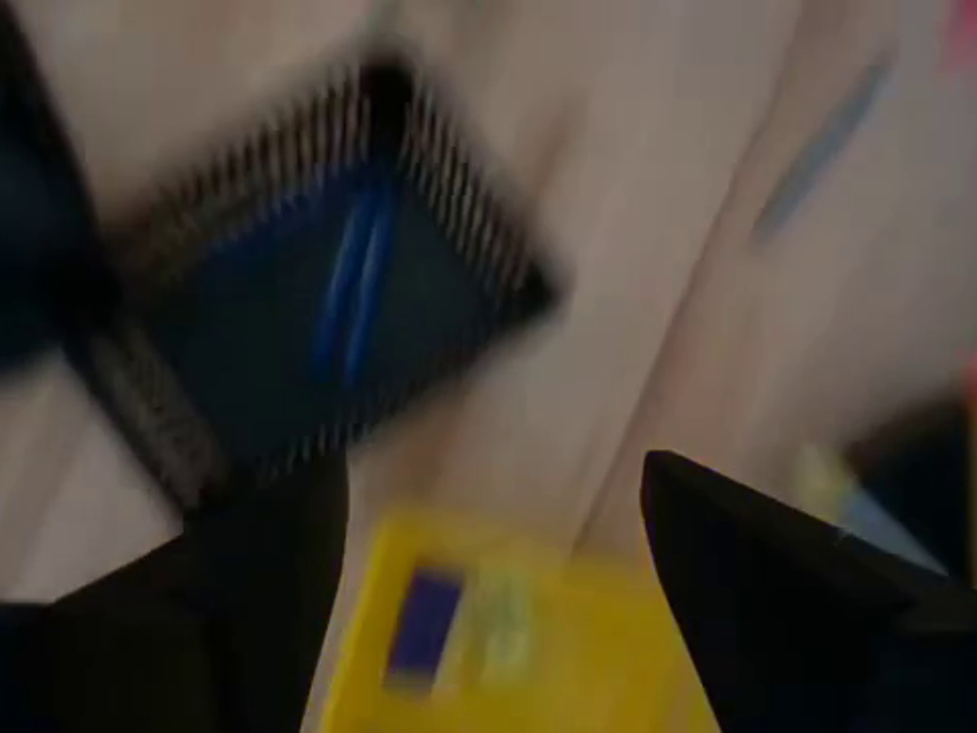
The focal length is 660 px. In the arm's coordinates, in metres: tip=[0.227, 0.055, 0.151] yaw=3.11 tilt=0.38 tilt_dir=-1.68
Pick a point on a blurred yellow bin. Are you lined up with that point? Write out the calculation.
Blurred yellow bin: pixel (503, 632)
Spot straight below the gripper: (460, 431)
Error right in the image ≈ 0.018 m
Error up in the image ≈ -0.084 m
Image right, in the arm's axes = (cos(yaw), sin(yaw)) = (cos(3.11), sin(3.11)) = (-1.000, 0.032)
Image up, in the arm's axes = (-sin(yaw), cos(yaw)) = (-0.032, -1.000)
Move = error right × image right + error up × image up = 0.018 × (-1.000, 0.032) + (-0.084) × (-0.032, -1.000) = (-0.015, 0.085) m
New position = tip + move = (0.227, 0.055) + (-0.015, 0.085) = (0.212, 0.140) m
Length of the move = √((-0.015)² + 0.085²) = 0.086 m
Lined up (within 0.02 m)? 0.086 ≥ 0.02, so no
